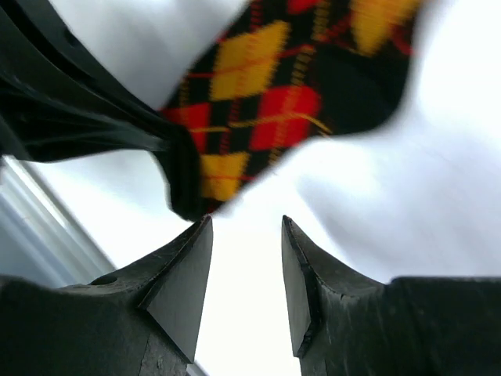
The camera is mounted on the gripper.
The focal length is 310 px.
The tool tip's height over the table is 0.062 m.
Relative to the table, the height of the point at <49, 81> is 0.085 m.
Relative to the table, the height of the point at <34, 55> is 0.088 m.
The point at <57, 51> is 0.075 m above the table.
